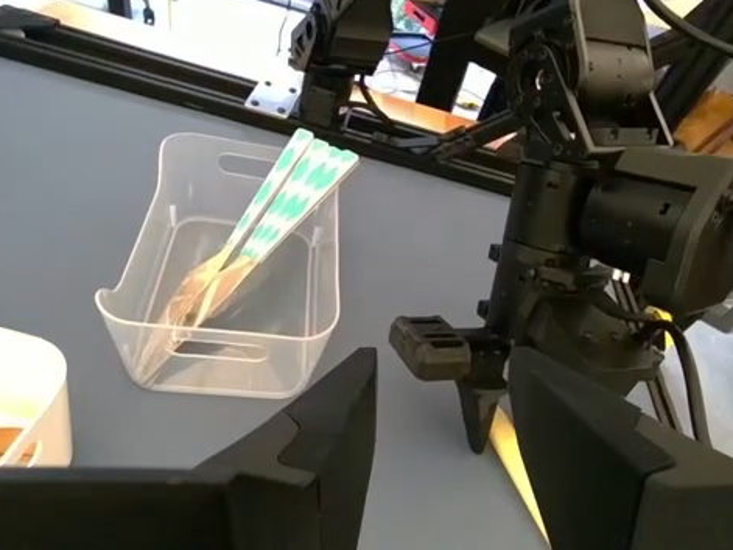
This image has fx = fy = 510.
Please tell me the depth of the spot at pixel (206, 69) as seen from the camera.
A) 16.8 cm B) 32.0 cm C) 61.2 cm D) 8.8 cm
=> C
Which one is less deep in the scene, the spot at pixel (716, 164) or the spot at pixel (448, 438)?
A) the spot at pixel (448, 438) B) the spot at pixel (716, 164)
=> B
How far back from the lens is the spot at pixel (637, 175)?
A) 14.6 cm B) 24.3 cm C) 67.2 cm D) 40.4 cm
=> B
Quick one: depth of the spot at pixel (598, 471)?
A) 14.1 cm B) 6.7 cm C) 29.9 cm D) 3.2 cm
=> B
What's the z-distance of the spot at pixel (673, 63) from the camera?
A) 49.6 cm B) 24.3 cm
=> A
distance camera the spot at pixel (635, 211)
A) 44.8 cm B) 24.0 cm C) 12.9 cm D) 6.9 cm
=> B
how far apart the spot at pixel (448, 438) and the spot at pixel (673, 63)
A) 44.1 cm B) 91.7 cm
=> A
